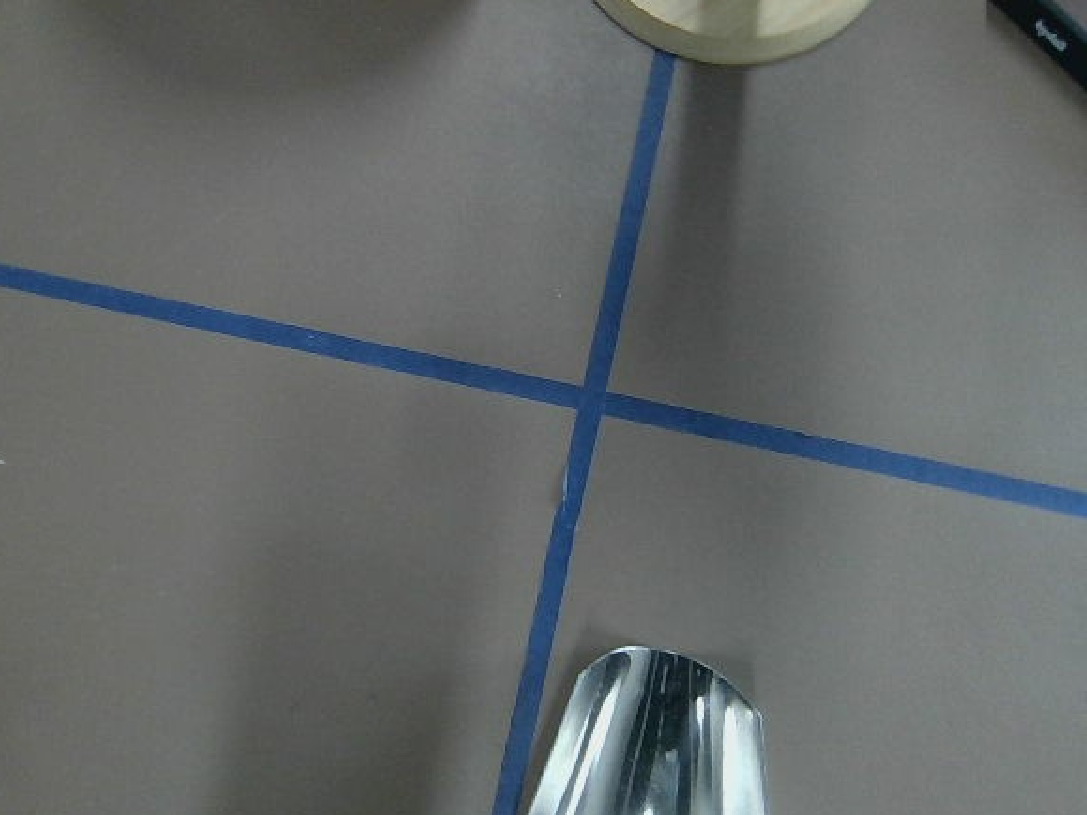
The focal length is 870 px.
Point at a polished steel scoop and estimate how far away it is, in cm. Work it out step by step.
Pixel: (650, 793)
Opposite edges: (547, 767), (763, 767)
Size in the image = 763 − 547 = 216 px
Physical size ≈ 8.2 cm
Depth = focal length × physical size ÷ size in the image = 870 × 8.2 ÷ 216 = 33.0 cm
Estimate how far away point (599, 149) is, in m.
0.38
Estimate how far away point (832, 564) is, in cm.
35.1
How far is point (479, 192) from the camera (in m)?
0.38
